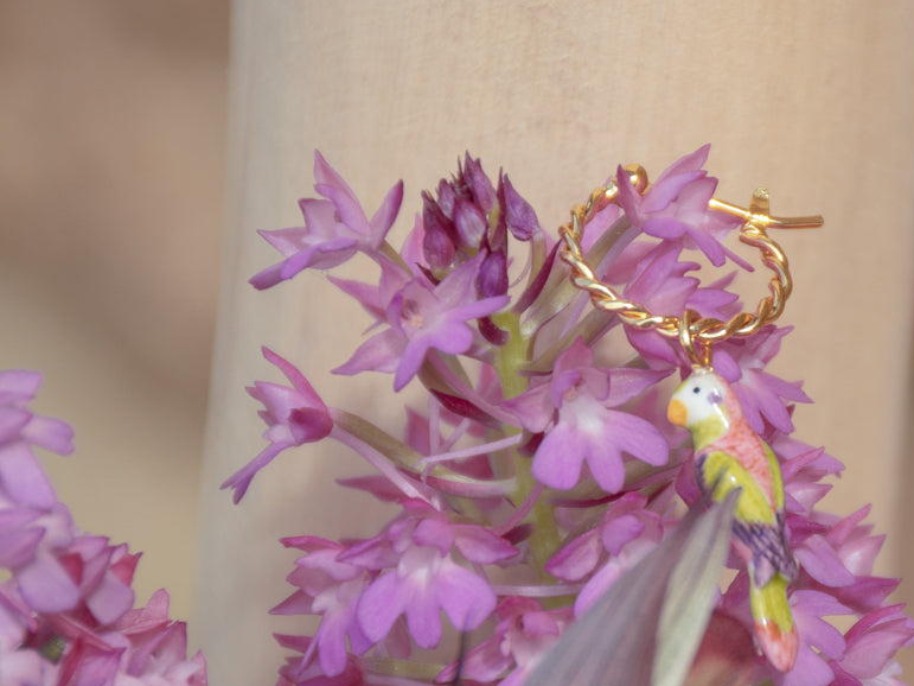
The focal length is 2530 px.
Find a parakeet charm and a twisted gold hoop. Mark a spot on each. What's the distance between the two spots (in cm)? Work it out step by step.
Parakeet charm: at (755, 502), depth ≈ 14.9 cm
Twisted gold hoop: at (689, 321), depth ≈ 16.0 cm
Offset across the image ≈ 1.2 cm
Depth offset = 16.0 - 14.9 = 1.1 cm
Straight-line distance = √(offset across the image² + depth offset²) = √(1.2² + 1.1²) = 1.6 cm
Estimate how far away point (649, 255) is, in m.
0.16
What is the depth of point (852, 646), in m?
0.15
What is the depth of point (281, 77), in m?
0.18
